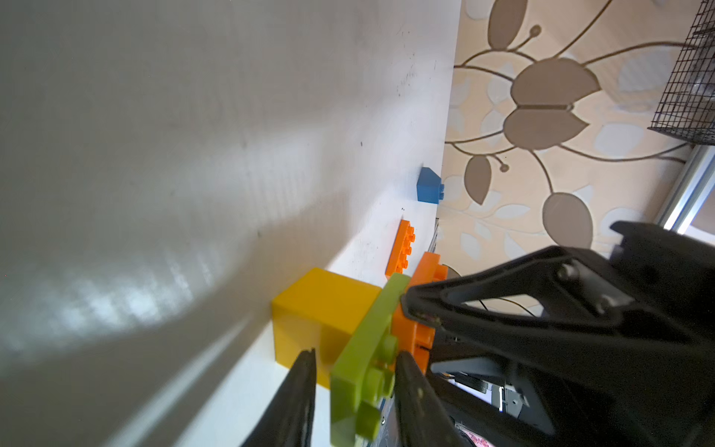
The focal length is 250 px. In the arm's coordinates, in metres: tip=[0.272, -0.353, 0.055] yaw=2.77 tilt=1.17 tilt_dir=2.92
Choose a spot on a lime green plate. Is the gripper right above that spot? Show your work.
Lime green plate: at (368, 340)
Spot straight below the gripper: (293, 339)
Error right in the picture ≈ -0.005 m, after correcting for the viewing angle (in raw pixels, the point is right of the landing spot)
Error up in the picture ≈ 0.016 m
Picture right, in the arm's axes = (cos(yaw), sin(yaw)) = (cos(2.77), sin(2.77)) = (-0.932, 0.363)
Picture up, in the arm's axes = (-sin(yaw), cos(yaw)) = (-0.363, -0.932)
Move = error right · picture right + error up · picture up = -0.005 · (-0.932, 0.363) + 0.016 · (-0.363, -0.932) = (-0.001, -0.017) m
Target = tip + move = (0.272, -0.353) + (-0.001, -0.017) = (0.271, -0.370) m
Length of the move = √((-0.001)² + (-0.017)²) = 0.017 m
Lined up (within 0.02 m)? 0.017 < 0.02, so yes
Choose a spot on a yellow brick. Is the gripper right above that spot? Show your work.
Yellow brick: at (321, 309)
Spot straight below the gripper: (293, 339)
Error right in the picture ≈ 0.002 m
Error up in the picture ≈ 0.016 m
Picture right, in the arm's axes = (cos(yaw), sin(yaw)) = (cos(2.77), sin(2.77)) = (-0.932, 0.363)
Picture up, in the arm's axes = (-sin(yaw), cos(yaw)) = (-0.363, -0.932)
Move = error right · picture right + error up · picture up = 0.002 · (-0.932, 0.363) + 0.016 · (-0.363, -0.932) = (-0.008, -0.014) m
Target = tip + move = (0.272, -0.353) + (-0.008, -0.014) = (0.264, -0.367) m
Length of the move = √((-0.008)² + (-0.014)²) = 0.016 m
Lined up (within 0.02 m)? 0.016 < 0.02, so yes
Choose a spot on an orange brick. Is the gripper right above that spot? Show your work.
Orange brick: at (411, 332)
Spot straight below the gripper: (293, 339)
Error right in the picture ≈ 0.012 m
Error up in the picture ≈ 0.010 m
Picture right, in the arm's axes = (cos(yaw), sin(yaw)) = (cos(2.77), sin(2.77)) = (-0.932, 0.363)
Picture up, in the arm's axes = (-sin(yaw), cos(yaw)) = (-0.363, -0.932)
Move = error right · picture right + error up · picture up = 0.012 · (-0.932, 0.363) + 0.010 · (-0.363, -0.932) = (-0.015, -0.005) m
Target = tip + move = (0.272, -0.353) + (-0.015, -0.005) = (0.257, -0.358) m
Length of the move = √((-0.015)² + (-0.005)²) = 0.016 m
Lined up (within 0.02 m)? 0.016 < 0.02, so yes
